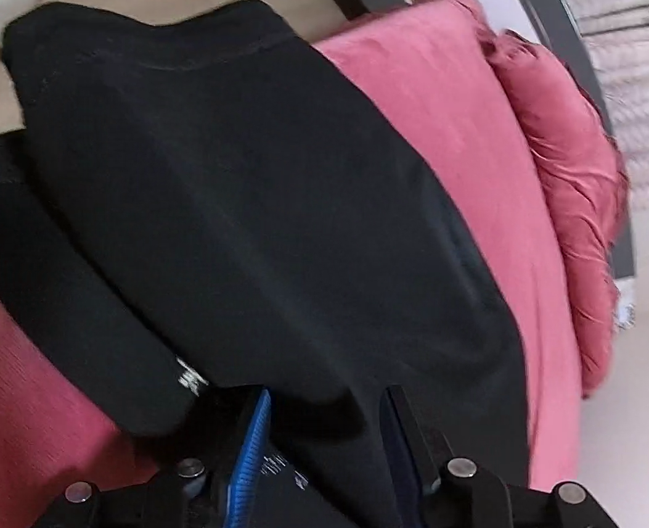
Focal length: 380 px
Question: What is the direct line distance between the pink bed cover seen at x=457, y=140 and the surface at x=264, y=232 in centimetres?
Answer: 33.9

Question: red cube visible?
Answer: no

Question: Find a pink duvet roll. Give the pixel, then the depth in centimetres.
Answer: x=574, y=208, 102.5 cm

